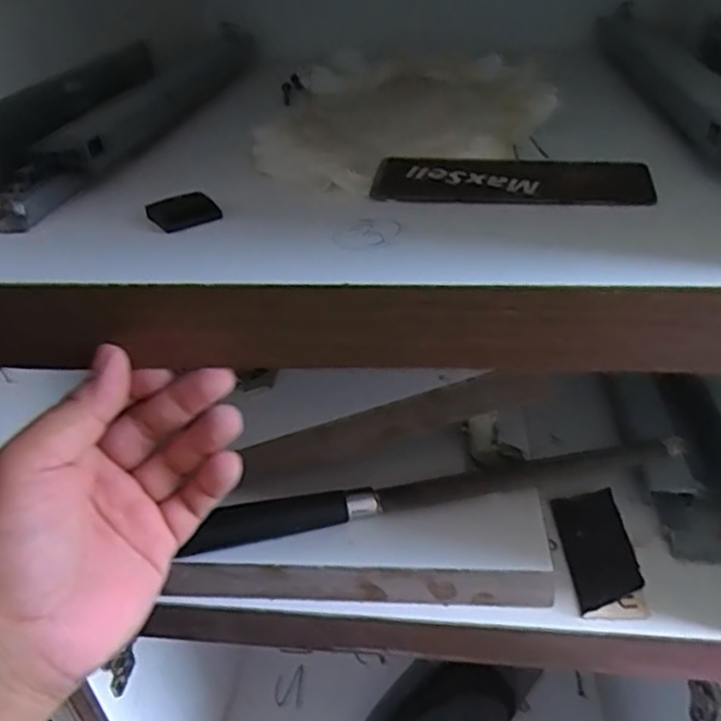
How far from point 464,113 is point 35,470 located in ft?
0.927

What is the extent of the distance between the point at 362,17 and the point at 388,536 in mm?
689

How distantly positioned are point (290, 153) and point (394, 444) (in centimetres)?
17.5

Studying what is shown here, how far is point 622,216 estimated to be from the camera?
294mm

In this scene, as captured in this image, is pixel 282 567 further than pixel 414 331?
Yes

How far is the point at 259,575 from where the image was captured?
15.27 inches

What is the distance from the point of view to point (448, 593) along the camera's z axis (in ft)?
1.231

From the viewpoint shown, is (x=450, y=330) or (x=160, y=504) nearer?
(x=450, y=330)

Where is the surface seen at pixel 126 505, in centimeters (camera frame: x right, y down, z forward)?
(-10.4, 6.4, 29.1)

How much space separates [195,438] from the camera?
0.283 metres

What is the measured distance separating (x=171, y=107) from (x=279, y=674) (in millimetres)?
642

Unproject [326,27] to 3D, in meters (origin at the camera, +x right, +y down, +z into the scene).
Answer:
(-0.041, -0.400, 0.790)

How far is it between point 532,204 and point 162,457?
20.6 cm

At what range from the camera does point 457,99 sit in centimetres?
38.4

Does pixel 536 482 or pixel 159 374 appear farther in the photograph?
pixel 536 482

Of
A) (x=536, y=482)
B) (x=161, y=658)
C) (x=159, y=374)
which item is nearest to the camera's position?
(x=159, y=374)

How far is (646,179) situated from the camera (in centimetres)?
31.4

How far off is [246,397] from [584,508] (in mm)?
237

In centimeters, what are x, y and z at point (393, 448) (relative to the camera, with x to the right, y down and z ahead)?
(2.0, 5.2, 39.2)

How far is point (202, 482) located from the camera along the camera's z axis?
29.2 centimetres

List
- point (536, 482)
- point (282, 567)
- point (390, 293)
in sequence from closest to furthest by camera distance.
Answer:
1. point (390, 293)
2. point (282, 567)
3. point (536, 482)

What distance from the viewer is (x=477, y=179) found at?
1.063 feet

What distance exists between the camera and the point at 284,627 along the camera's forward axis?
0.391 meters
